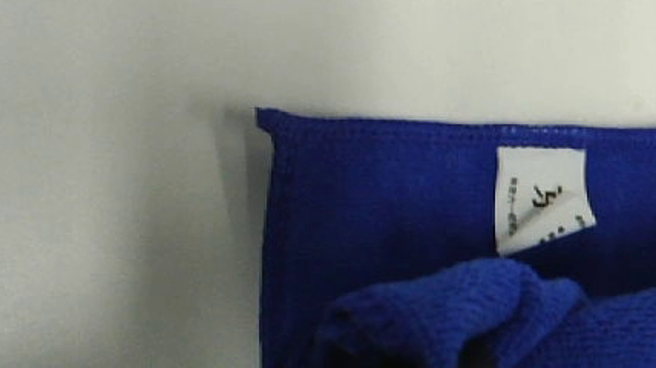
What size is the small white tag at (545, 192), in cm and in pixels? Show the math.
Physical span ≈ 2.4 cm
Opposite edges: (545, 147), (545, 241)
Apparent span = 241 − 147 = 94 px
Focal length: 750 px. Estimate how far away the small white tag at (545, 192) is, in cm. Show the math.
Depth = focal length × physical span ÷ apparent span = 750 × 2.4 ÷ 94 = 19.1 cm
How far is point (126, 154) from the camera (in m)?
0.160
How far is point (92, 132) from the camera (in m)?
0.158
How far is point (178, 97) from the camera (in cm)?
16.4
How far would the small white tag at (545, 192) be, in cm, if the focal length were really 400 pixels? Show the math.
Depth = focal length × physical span ÷ apparent span = 400 × 2.4 ÷ 94 = 10.2 cm
